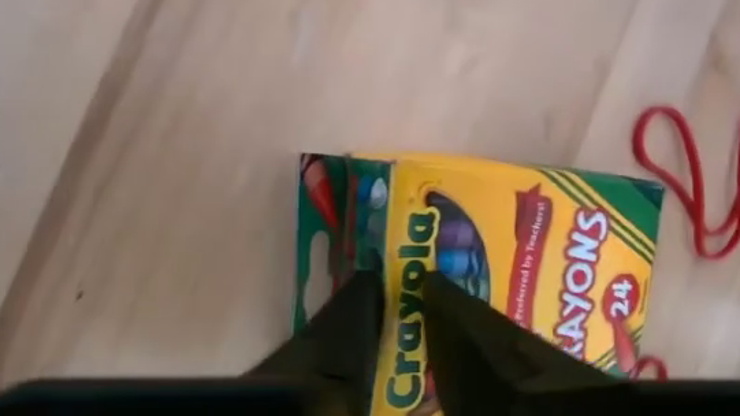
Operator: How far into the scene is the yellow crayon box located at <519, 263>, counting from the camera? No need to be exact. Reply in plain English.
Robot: Close to 0.11 m.
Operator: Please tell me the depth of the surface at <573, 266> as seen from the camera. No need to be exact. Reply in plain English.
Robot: Close to 0.11 m.
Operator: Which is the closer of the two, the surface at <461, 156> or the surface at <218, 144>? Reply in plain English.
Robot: The surface at <218, 144>.
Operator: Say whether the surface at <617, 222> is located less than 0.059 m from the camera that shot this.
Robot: No
